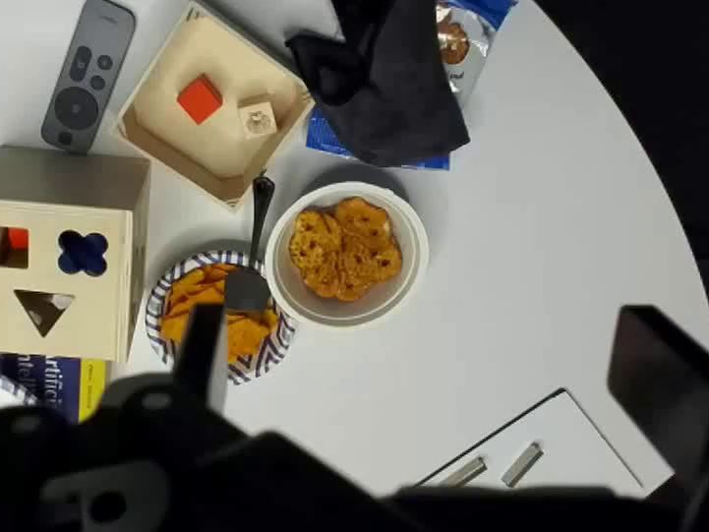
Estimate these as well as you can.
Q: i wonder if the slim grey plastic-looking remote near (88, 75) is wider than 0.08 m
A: No
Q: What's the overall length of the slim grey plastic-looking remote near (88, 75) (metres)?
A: 0.141
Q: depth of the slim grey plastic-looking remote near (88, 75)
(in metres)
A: 0.644
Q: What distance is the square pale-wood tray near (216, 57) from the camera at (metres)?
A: 0.649
